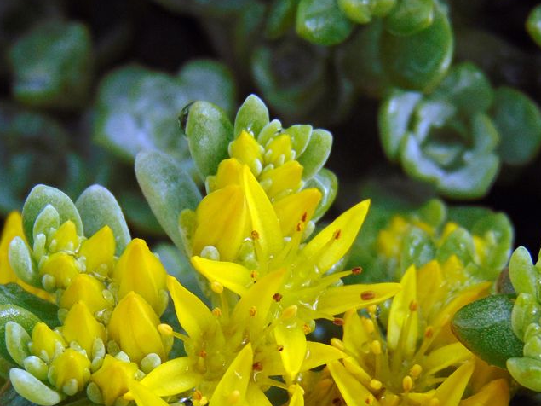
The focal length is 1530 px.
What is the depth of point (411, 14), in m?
0.193
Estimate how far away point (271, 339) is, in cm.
16.4
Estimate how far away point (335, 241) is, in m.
0.167
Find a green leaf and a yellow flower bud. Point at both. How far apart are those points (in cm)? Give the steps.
Green leaf: at (166, 192), depth ≈ 17.0 cm
Yellow flower bud: at (141, 275), depth ≈ 16.2 cm
Difference in the image plane ≈ 1.0 cm
Depth difference = 17.0 - 16.2 = 0.8 cm
Total distance = √(difference in the image plane² + depth difference²) = √(1.0² + 0.8²) = 1.3 cm
